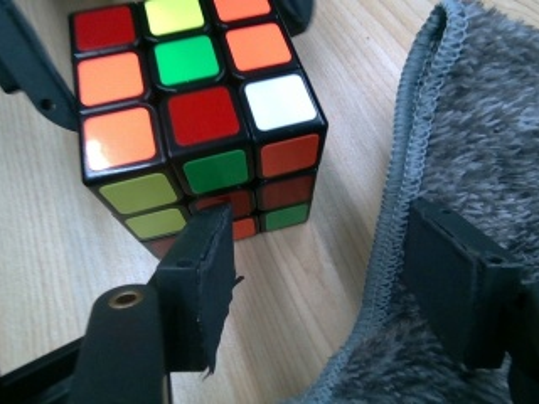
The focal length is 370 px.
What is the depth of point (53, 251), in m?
0.126
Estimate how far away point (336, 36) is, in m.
0.177
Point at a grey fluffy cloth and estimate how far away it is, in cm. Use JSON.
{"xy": [521, 125], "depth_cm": 10.3}
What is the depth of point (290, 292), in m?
0.123
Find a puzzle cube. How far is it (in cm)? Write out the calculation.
Pixel: (204, 123)
Endpoints: (80, 135), (322, 113)
Span in the image = √((322 − 80)² + (135 − 113)²) = 243 px
True span ≈ 5.1 cm
Distance from the camera = focal length × true span ÷ span in the image = 370 × 5.1 ÷ 243 = 7.8 cm
